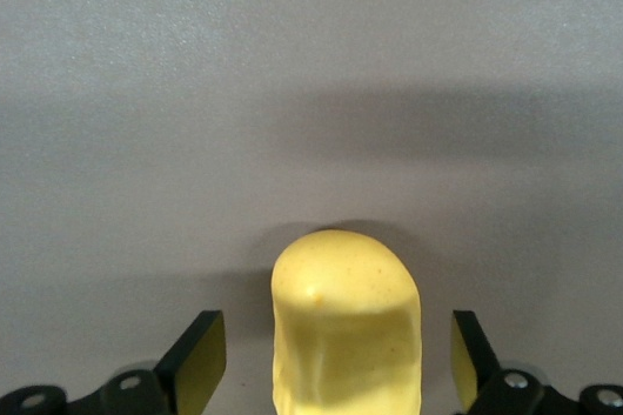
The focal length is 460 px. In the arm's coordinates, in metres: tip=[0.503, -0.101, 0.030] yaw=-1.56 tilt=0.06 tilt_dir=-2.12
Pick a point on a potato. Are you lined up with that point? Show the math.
Potato: pixel (345, 339)
Spot straight below the gripper: (338, 346)
Offset right in the picture ~ 0.003 m
Offset up in the picture ~ 0.009 m
Picture right, in the arm's axes = (cos(yaw), sin(yaw)) = (cos(-1.56), sin(-1.56)) = (0.011, -1.000)
Picture up, in the arm's axes = (-sin(yaw), cos(yaw)) = (1.000, 0.011)
Move = offset right * picture right + offset up * picture up = 0.003 * (0.011, -1.000) + 0.009 * (1.000, 0.011) = (0.009, -0.003) m
New position = tip + move = (0.503, -0.101) + (0.009, -0.003) = (0.512, -0.104) m
Distance to move = sqrt(0.009**2 + (-0.003)**2) = 0.009 m
Lined up (within 0.02 m)? 0.009 < 0.02, so yes
